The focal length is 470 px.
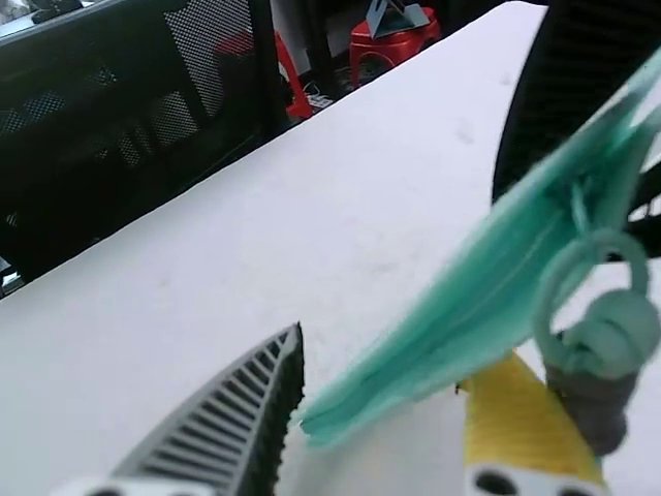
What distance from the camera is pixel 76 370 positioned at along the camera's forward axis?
35.8cm

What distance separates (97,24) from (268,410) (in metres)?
0.537

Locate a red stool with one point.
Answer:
(392, 48)

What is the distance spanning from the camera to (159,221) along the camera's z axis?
1.572 feet

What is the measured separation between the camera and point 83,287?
1.412 ft

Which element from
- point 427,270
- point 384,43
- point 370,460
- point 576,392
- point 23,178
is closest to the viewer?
point 576,392

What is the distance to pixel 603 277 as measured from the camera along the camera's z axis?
31.8 centimetres

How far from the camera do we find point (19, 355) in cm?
38.5

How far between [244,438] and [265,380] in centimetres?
1.9

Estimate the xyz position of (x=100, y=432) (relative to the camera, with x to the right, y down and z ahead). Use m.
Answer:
(-0.155, 0.122, 0.313)

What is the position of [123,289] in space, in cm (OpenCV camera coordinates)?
(-18.5, 3.6, 41.4)

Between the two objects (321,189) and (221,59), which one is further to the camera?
(221,59)

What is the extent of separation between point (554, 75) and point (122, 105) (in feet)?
1.915

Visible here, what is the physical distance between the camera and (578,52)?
96 mm

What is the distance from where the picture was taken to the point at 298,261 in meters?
0.386

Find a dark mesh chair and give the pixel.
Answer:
(135, 115)

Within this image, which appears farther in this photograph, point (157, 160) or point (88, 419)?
point (157, 160)

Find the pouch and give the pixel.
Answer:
[485, 300]

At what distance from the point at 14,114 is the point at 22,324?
0.773 feet

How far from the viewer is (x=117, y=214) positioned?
640 mm
